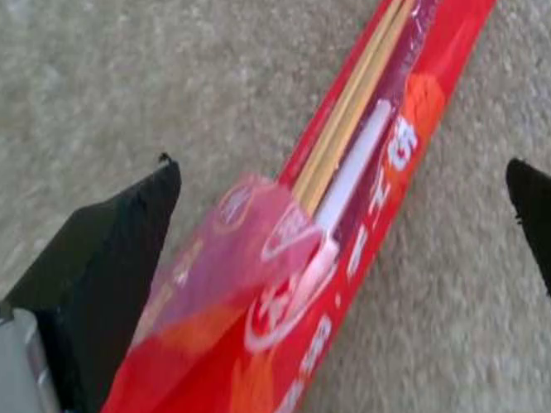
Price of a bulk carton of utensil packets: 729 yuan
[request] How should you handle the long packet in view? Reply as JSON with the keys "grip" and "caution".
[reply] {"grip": "close gently across the narrow width of the packet", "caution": "the thin wrapper may crumple or let the contents slip out"}
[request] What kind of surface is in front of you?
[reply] It is a rough, speckled, grey-beige surface that looks like carpet or concrete.
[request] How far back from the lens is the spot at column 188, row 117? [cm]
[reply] Around 16.8 cm
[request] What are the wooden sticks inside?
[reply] A red plastic wrapper
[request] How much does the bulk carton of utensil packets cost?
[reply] The bulk carton costs 729 yuan.
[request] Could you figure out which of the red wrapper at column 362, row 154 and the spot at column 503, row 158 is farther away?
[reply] The spot at column 503, row 158
